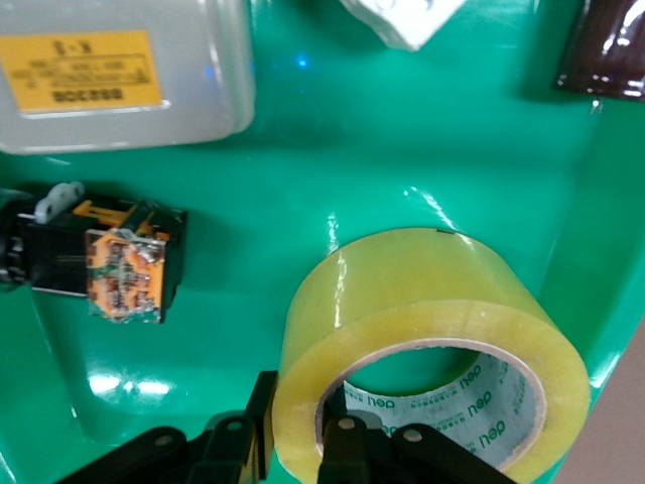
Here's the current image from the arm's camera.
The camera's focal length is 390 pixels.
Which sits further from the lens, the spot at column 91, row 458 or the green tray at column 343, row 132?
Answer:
the spot at column 91, row 458
